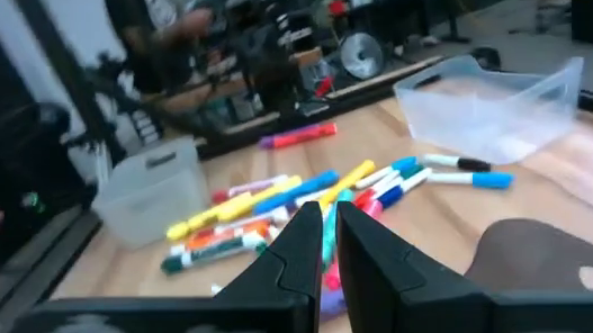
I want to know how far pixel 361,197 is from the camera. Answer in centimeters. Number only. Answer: 43
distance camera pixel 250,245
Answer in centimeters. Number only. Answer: 41
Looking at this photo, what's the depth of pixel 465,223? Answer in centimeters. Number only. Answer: 35
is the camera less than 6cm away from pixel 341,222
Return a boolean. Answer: False
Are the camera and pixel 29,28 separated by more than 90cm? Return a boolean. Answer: False
